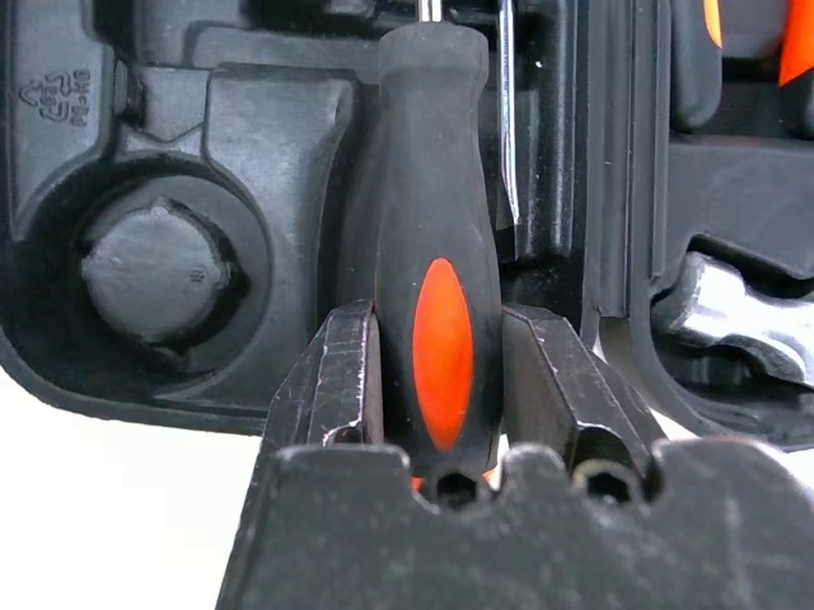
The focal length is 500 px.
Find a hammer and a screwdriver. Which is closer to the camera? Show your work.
Hammer: at (737, 318), depth ≈ 12.4 cm
Screwdriver: at (433, 291), depth ≈ 8.4 cm
Compare the depths: 8.4 < 12.4
Closer to the camera: screwdriver
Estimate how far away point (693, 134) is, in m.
0.126
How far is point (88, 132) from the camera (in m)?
0.115
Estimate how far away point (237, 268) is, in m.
0.117
